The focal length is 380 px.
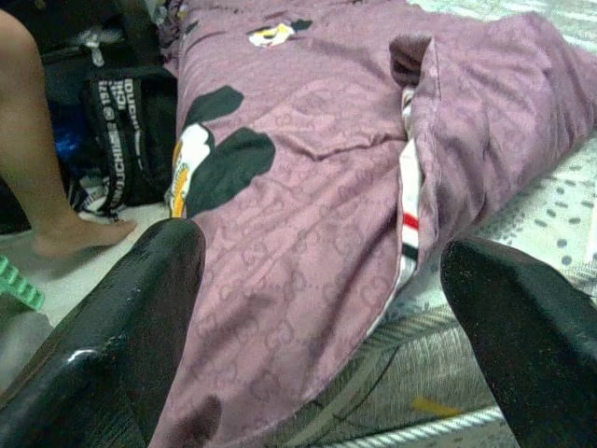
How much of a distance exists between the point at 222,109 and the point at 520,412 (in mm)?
425

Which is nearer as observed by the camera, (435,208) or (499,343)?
(499,343)

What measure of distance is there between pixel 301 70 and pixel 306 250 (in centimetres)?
35.5

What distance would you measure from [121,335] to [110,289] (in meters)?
0.011

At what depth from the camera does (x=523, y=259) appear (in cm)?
7.8

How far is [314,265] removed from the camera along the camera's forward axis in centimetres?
19.0

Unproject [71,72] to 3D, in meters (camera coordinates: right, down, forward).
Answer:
(-0.569, -0.378, 0.942)

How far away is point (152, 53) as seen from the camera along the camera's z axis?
107.4 centimetres

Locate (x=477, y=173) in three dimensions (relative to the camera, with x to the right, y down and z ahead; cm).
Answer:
(10.1, -2.9, 21.6)

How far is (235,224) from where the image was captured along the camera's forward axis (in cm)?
26.3

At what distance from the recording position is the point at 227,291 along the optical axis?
0.210 metres

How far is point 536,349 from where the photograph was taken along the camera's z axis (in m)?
0.066

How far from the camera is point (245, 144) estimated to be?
343mm

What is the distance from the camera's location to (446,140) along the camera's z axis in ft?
0.692

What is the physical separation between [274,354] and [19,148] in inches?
29.34

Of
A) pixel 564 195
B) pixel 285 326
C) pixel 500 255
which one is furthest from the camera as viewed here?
pixel 564 195

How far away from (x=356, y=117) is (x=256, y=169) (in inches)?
4.33

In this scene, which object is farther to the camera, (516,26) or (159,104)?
(159,104)

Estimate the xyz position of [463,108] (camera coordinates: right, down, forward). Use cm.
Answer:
(9.9, -7.0, 22.9)

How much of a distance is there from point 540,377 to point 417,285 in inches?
6.37

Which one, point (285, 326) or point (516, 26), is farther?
point (516, 26)

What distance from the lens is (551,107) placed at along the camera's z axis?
25.5cm

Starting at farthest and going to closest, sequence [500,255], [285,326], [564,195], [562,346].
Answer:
1. [564,195]
2. [285,326]
3. [500,255]
4. [562,346]
